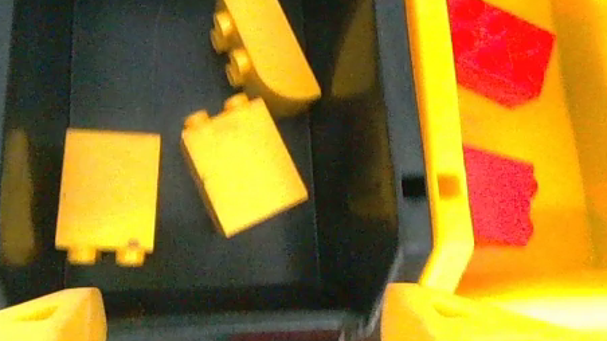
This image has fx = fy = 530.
In image coordinates, the gripper lies on the following side of the red lego at (502, 53): left.
If the yellow-orange lego at (241, 163) were picked up and set down at the red lego at (502, 53), it would have traveled across the image to the right.
In this shot, the vertical image direction of the red lego at (502, 53) with respect to the yellow-orange lego at (241, 163) is up.
